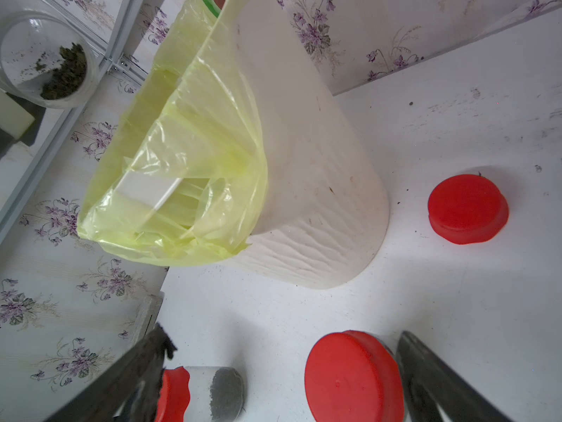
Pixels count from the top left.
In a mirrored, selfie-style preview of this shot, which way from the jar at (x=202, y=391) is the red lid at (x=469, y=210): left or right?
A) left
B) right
A
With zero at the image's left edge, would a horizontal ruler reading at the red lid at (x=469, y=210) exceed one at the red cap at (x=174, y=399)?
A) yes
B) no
A
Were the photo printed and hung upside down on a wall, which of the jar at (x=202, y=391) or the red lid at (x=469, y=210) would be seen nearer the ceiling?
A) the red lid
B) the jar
B
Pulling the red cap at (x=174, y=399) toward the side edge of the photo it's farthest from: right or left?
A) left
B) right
B
